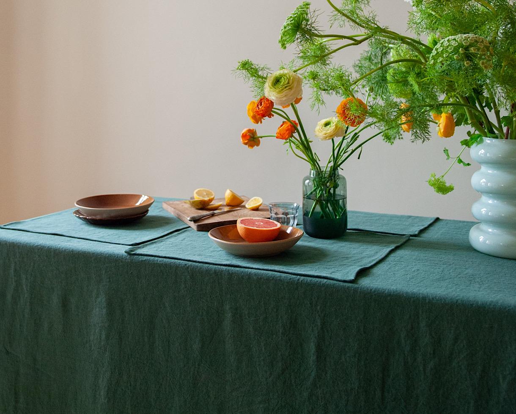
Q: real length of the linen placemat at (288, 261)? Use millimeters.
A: 585 millimeters
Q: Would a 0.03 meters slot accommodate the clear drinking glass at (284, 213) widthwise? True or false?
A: False
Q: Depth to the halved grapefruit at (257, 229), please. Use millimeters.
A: 1750 millimeters
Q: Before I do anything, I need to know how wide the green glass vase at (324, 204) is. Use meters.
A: 0.10 meters
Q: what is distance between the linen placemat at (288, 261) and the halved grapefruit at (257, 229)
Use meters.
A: 0.10 meters
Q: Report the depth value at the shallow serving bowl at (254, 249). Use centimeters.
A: 171 centimeters
